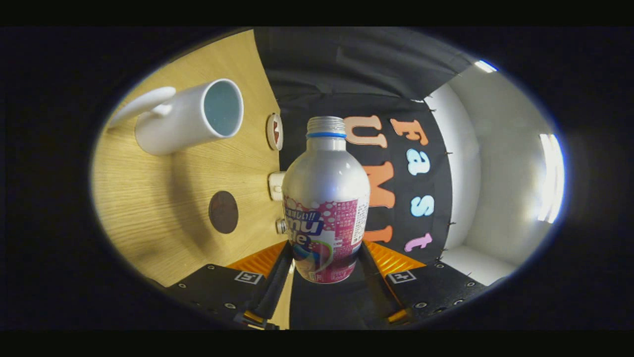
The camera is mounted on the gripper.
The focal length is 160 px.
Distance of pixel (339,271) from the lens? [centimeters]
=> 11.9 centimeters
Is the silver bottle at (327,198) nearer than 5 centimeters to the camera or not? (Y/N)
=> N
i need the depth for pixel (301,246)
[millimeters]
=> 115 millimeters
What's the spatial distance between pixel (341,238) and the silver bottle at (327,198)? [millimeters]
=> 38 millimeters
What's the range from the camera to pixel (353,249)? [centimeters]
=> 11.9 centimeters
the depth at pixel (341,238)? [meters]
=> 0.108 meters
